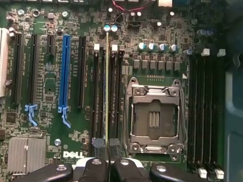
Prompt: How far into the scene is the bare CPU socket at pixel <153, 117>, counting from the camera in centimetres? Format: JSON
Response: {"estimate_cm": 26.7}

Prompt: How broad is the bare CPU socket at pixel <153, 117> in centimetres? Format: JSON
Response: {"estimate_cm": 7.7}

